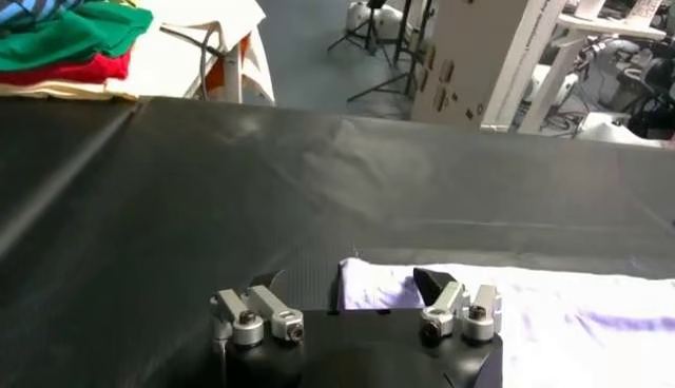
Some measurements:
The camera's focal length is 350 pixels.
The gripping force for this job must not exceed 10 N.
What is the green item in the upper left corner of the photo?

It is a piece of green fabric lying in a pile of cloth.

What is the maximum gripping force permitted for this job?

The maximum permitted gripping force is 10 N.

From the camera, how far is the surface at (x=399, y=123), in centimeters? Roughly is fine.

around 40 cm

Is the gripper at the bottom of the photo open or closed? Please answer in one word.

Open

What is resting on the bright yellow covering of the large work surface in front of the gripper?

The covering of the work surface is black rather than yellow, and a pale cloth rests on it.

